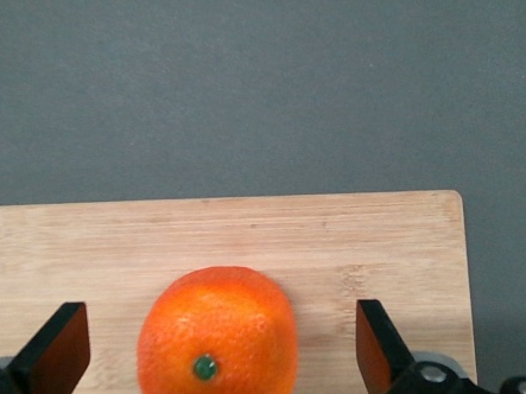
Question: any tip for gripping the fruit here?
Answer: squeeze gently, don't bruise it

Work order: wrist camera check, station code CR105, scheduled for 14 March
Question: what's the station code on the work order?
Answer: The station code is CR105.

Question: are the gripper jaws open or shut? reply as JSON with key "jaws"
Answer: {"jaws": "open"}

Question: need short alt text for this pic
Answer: Orange on a wooden board between gripper jaws

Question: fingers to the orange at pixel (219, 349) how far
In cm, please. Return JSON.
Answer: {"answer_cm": 1.3}

